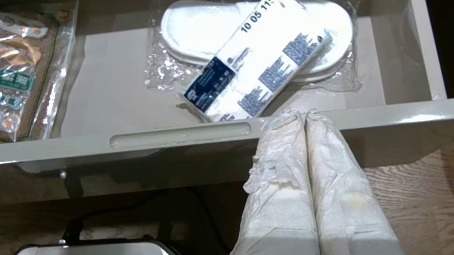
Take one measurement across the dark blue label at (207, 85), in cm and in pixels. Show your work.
Actual size ≈ 6.5 cm
Edge pixels: (193, 104), (225, 64)
Size in pixels = √((225 − 193)² + (104 − 64)²) = 51 px
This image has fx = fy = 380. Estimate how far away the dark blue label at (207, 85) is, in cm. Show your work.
Depth = focal length × actual size / size in pixels = 380 × 6.5 / 51 = 48.4 cm
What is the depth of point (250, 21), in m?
0.46
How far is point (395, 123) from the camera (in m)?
0.30
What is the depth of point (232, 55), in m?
0.47
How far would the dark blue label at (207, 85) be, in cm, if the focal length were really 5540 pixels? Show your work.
Depth = focal length × actual size / size in pixels = 5540 × 6.5 / 51 = 706.1 cm
